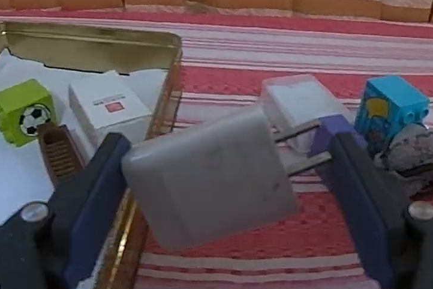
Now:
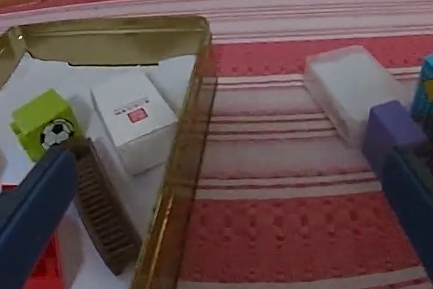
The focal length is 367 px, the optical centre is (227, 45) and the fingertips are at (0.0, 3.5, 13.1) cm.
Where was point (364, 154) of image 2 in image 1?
[311, 161]
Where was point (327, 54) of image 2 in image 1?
[281, 80]
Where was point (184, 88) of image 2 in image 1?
[156, 92]
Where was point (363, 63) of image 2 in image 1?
[314, 89]
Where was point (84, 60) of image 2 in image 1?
[59, 63]
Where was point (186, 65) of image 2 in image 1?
[157, 76]
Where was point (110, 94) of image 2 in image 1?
[89, 89]
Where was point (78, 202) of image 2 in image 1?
[54, 177]
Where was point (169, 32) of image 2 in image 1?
[143, 45]
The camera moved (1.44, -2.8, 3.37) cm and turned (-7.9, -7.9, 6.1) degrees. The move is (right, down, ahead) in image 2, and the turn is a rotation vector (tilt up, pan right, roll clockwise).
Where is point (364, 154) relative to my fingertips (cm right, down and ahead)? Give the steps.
In image 1: (311, 161)
Lens distortion: large, but it mostly cancels out here
Corrected for the turn = (311, 161) rotated by (7.9, 7.9, -6.1) degrees = (372, 99)
Shift in y = 99 − 154 = -55 px
Pixels from centre = 99 − 45 = 54 px
Depth = (focal length × move down − pixels from centre × move ahead) / shift = (367 × (-2.8) − 54 × 3.37) / (-55) = (-1027.6 − 181.98) / (-55) = -1209.58 / (-55) = 22.0 cm
Right of the camera ≈ 8.9 cm
Down from the camera ≈ 7.1 cm
Offset = (right, down, depth) − fingertips = (8.9, 7.1, 22.0) − (0.0, 3.5, 13.1) = (8.9, 3.6, 8.9) cm
Between the fingers? no
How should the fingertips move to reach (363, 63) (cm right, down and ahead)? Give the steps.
In image 1: (314, 89)
Lens distortion: small
Corrected for the turn = (314, 89) rotated by (7.9, 7.9, -6.1) degrees = (371, 26)
Shift in y = 26 − 63 = -37 px
Pixels from centre = 26 − 45 = -19 px
Depth = (focal length × move down − pixels from centre × move ahead) / shift = (367 × (-2.8) − (-19) × 3.37) / (-37) = (-1027.6 − (-64.03)) / (-37) = -963.57 / (-37) = 26.0 cm
Right of the camera ≈ 10.2 cm
Down from the camera ≈ 1.4 cm
Offset = (right, down, depth) − fingertips = (10.2, 1.4, 26.0) − (0.0, 3.5, 13.1) = (10.2, -2.1, 12.9) cm
Between the fingers? no
